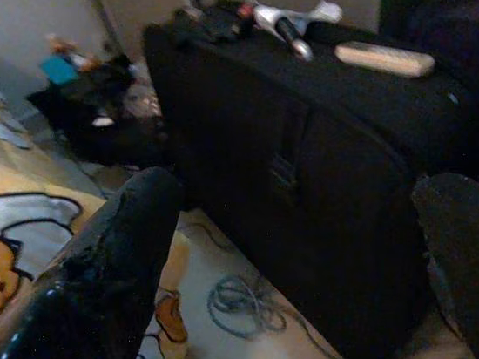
Along its longest axis, how long is the cream remote-like bar? Round it. Around 5 inches.
